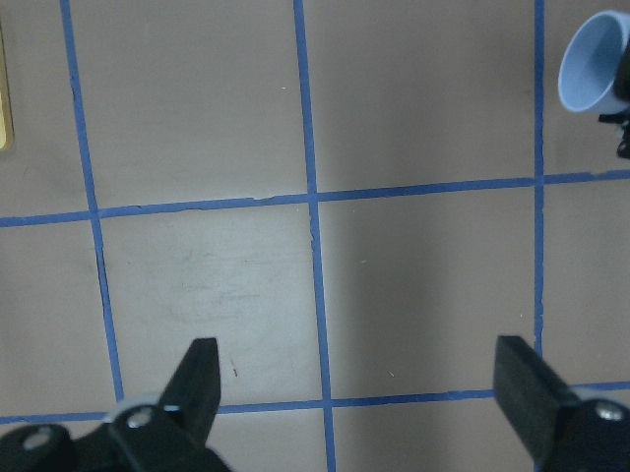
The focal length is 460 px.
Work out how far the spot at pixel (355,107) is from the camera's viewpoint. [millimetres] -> 489
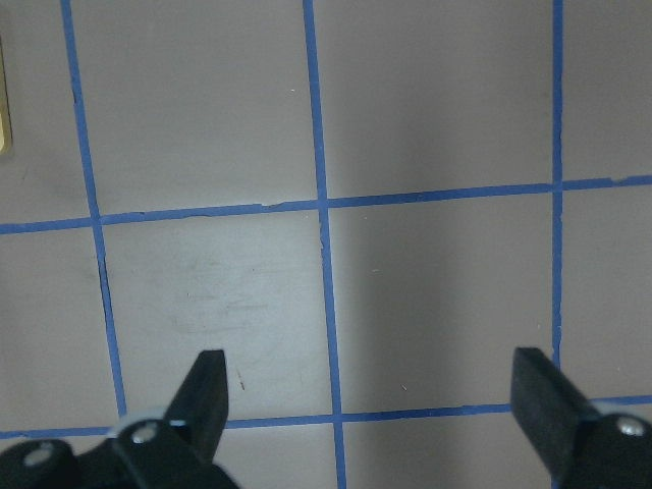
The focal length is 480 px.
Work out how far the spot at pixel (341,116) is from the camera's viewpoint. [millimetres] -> 490
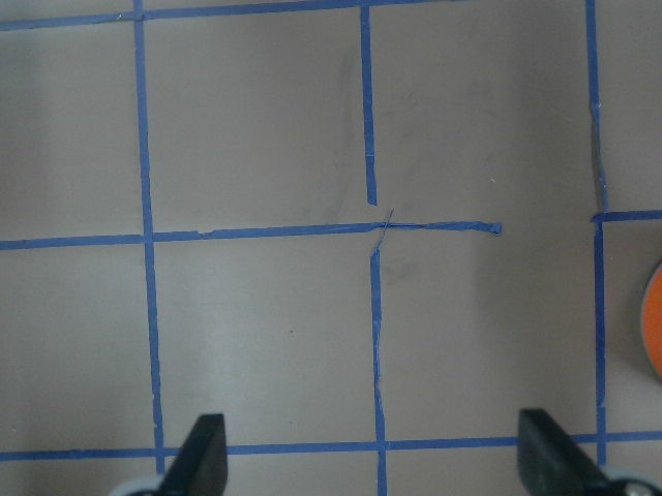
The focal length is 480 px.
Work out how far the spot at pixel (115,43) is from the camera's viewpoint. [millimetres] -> 511
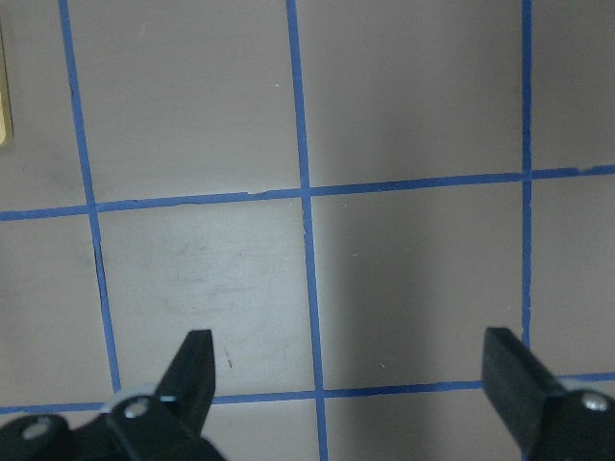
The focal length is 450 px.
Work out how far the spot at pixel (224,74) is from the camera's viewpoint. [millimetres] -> 487
